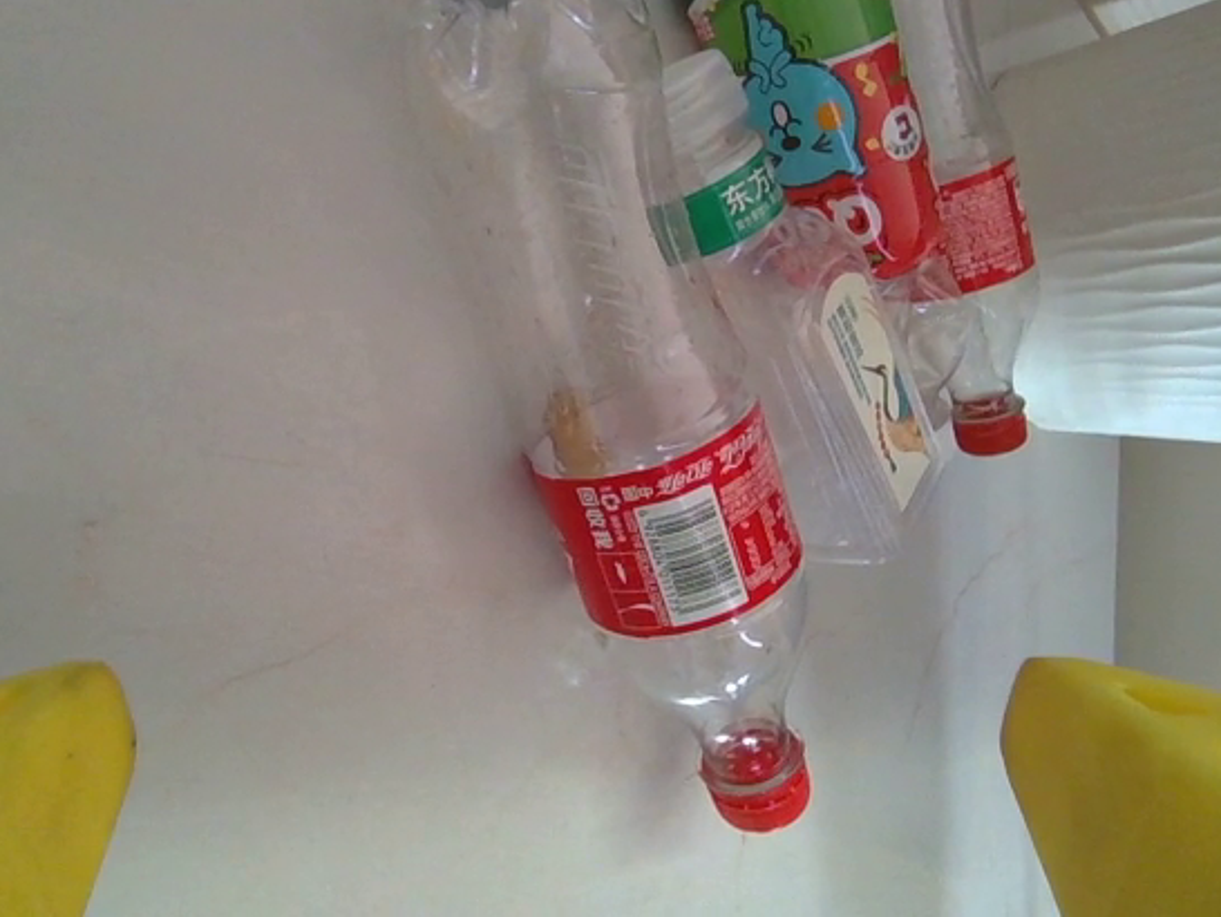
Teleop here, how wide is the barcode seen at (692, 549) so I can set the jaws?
Around 0.019 m

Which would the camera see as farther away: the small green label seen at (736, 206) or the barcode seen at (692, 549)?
The small green label

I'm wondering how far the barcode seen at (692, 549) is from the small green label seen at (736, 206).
Around 0.097 m

